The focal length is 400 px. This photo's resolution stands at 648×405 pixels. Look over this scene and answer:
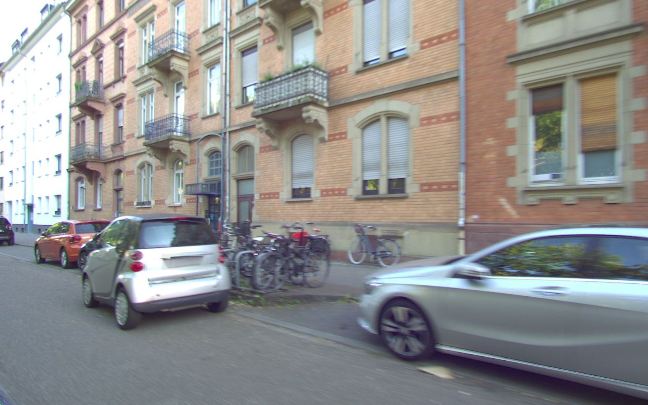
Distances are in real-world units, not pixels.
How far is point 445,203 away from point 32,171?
121 ft

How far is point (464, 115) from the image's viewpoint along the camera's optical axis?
951 cm

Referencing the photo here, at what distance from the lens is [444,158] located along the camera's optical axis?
32.5 ft

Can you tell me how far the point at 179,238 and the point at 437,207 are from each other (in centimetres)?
652

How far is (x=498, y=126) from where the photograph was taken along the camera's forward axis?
29.8 feet

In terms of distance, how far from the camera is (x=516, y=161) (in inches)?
348

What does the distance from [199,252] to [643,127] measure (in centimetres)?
805

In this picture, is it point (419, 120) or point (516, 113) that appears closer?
point (516, 113)

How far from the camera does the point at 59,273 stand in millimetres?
11393

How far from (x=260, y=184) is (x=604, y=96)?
1023 centimetres

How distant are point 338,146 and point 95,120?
20.3 meters

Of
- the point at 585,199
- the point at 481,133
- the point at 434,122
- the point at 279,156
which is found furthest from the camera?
the point at 279,156

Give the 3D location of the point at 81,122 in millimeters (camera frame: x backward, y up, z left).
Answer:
(-27062, 5293, 16477)

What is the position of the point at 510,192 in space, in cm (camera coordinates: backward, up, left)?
(-888, 21, -408)

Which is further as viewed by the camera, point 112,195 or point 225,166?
point 112,195

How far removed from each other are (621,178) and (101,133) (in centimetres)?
2646

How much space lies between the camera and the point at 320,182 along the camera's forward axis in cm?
1253

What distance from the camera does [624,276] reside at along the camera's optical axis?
2.98 metres

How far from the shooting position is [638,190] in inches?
291

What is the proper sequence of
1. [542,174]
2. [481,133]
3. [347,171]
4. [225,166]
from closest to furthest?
[542,174]
[481,133]
[347,171]
[225,166]

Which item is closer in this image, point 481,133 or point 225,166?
point 481,133

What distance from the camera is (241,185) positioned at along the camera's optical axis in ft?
51.5

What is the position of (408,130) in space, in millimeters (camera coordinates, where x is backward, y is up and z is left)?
(-10774, 1857, -2260)
